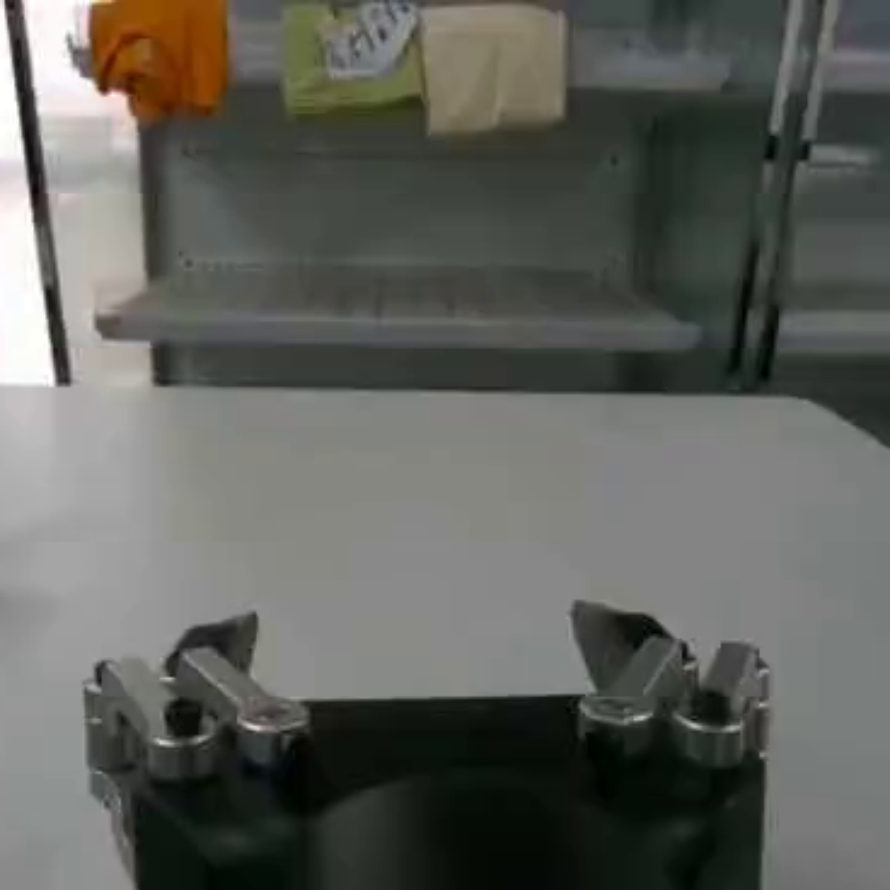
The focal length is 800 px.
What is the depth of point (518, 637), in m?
0.351
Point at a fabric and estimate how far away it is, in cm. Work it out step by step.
Location: (496, 59)
Endpoints: (424, 70), (564, 70)
Size in pixels = 564 - 424 = 140 px
Physical size ≈ 18.8 cm
Depth = focal length · physical size / size in pixels = 800 · 18.8 / 140 = 107.4 cm
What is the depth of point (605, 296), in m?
1.381
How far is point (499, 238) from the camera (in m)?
1.507
